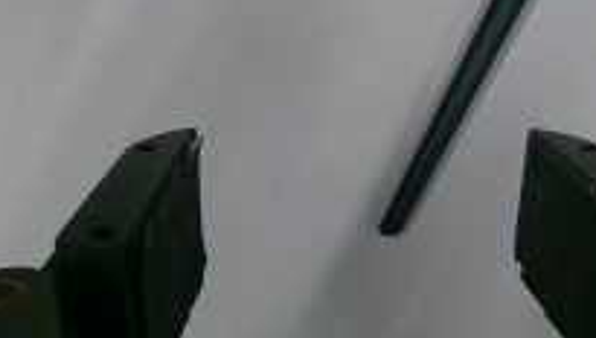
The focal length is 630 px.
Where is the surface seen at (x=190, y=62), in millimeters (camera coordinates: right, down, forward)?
(-26, -26, 158)

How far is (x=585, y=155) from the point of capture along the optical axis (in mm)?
91

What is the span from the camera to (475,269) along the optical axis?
148mm

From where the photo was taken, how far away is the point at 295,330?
155 millimetres

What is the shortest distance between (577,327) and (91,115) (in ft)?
0.409

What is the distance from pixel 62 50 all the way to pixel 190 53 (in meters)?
0.034

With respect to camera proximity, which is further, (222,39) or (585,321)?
(222,39)

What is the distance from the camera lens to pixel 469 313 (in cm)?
14.8

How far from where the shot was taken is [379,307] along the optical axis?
15.2 centimetres

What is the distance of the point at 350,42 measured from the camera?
0.151m

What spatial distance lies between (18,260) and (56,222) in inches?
0.58

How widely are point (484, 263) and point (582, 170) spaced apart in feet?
0.214

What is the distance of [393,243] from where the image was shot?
151 mm

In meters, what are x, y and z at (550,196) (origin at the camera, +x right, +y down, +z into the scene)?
(0.037, 0.004, 0.091)

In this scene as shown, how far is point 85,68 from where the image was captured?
0.162 m

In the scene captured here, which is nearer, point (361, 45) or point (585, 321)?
point (585, 321)
